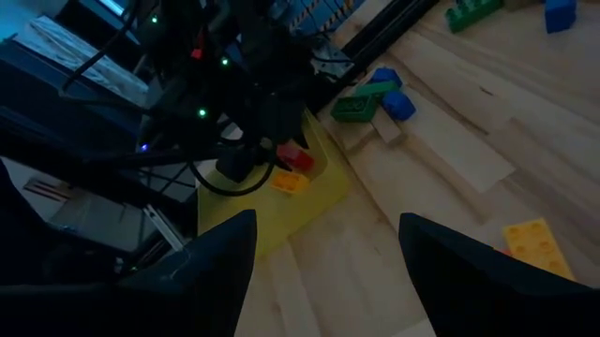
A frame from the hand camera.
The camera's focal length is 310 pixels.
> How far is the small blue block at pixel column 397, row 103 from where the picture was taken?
Approximately 16 inches.
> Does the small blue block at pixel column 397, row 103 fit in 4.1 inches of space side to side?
Yes.
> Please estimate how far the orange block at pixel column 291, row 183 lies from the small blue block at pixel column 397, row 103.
Approximately 8 inches.
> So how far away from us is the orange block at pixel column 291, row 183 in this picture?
Approximately 19 inches.
